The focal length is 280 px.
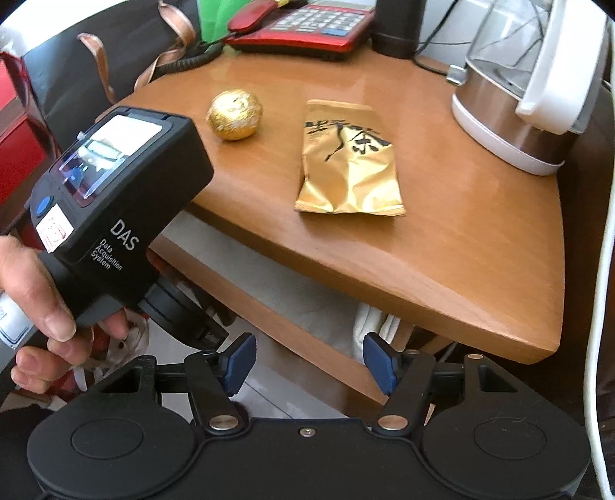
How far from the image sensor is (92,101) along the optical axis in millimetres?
245

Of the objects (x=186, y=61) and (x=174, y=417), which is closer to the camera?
(x=174, y=417)

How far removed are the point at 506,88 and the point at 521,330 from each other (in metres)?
0.190

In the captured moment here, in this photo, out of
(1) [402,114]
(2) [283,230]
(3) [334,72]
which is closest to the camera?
(2) [283,230]

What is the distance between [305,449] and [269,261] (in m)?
0.137

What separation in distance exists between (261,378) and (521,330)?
53.3 cm

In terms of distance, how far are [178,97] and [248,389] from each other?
538 mm

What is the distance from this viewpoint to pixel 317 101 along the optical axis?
0.225m

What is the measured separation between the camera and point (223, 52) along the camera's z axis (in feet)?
1.066

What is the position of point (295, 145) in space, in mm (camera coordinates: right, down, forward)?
(-10, -89, 197)

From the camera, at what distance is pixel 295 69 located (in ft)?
0.913

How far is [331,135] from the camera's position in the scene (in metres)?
0.164

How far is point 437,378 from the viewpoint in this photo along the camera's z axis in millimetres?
81

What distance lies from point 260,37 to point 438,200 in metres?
0.310

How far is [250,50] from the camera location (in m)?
0.313

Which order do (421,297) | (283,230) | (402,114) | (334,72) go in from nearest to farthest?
1. (421,297)
2. (283,230)
3. (402,114)
4. (334,72)

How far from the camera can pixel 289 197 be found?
0.171 m

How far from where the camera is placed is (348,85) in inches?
10.09

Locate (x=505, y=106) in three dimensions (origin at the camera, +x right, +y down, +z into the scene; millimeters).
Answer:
(162, -134, 169)

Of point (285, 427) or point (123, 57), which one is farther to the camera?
point (123, 57)

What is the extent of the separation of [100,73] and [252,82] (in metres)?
0.202

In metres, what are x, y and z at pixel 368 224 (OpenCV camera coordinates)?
(0.034, -0.025, 0.162)
